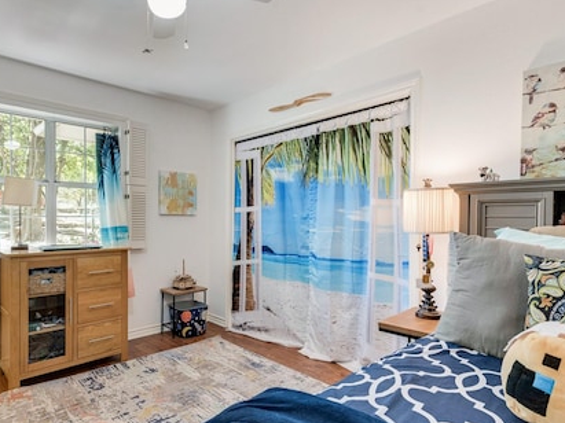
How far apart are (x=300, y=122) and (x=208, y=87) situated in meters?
0.96

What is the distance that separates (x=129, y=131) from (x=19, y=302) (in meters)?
1.82

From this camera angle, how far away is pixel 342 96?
9.82 feet

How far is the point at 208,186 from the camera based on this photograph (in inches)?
161

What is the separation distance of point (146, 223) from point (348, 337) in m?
2.18

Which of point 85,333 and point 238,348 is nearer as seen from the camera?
point 85,333

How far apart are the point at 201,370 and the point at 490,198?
88.6 inches

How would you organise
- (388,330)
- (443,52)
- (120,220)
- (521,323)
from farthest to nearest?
(120,220) > (443,52) > (388,330) > (521,323)

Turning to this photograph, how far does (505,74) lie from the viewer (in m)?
2.28

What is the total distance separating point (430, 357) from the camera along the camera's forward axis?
1.41 meters

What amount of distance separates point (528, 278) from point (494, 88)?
1.35 meters

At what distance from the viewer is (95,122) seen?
307cm

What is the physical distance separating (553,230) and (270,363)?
2057 mm

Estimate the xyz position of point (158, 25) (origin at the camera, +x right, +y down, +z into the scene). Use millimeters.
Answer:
(-652, -963, 1754)

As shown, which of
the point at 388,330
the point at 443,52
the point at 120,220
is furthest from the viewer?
the point at 120,220

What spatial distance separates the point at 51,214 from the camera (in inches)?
112

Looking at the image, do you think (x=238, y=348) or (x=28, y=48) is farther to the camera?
(x=238, y=348)

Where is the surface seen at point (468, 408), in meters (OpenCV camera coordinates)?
(0.50, 0.55, 1.08)

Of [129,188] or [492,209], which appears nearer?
[492,209]

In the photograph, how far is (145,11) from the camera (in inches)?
81.8

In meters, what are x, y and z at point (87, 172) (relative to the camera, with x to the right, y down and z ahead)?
(-1.86, -0.37, 3.07)

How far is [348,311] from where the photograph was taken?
301 centimetres

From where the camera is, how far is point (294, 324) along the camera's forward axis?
3400mm
